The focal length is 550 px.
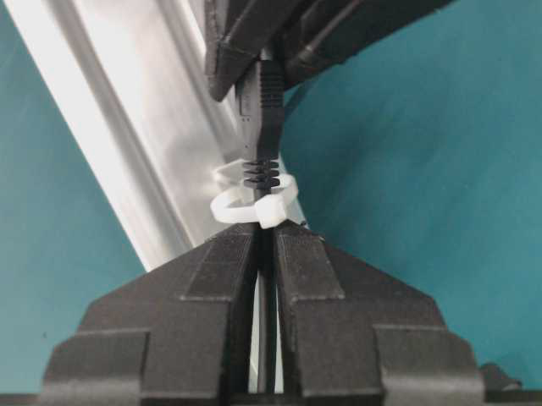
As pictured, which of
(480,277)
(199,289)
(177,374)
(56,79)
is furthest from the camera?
(480,277)

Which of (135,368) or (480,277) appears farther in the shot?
(480,277)

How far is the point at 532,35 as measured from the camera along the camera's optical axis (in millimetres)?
230

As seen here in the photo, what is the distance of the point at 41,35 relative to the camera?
0.173 meters

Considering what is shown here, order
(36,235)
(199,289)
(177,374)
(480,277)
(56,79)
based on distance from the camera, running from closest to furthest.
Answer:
(177,374) < (199,289) < (56,79) < (36,235) < (480,277)

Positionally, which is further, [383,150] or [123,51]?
[383,150]

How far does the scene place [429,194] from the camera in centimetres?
24.0

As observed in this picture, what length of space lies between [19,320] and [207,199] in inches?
3.68

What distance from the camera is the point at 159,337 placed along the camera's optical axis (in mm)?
75

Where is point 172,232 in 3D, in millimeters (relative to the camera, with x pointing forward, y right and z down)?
(196, -34, 7)

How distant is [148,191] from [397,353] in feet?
0.442

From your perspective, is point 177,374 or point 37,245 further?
point 37,245

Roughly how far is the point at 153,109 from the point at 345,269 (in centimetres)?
10.9

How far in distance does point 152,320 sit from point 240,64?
0.275ft

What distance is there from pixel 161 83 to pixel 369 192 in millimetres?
100

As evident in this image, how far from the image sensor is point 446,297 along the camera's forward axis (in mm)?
257

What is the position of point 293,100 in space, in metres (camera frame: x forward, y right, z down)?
(0.217, 0.010, -0.044)

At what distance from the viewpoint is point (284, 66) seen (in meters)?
0.139

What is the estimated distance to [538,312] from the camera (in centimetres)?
27.0

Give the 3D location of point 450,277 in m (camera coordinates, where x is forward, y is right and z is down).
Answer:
(0.254, 0.084, 0.030)

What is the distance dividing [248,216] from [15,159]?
0.102 meters

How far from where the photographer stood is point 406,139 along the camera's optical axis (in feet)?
0.759

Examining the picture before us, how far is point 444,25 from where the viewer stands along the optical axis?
0.221m
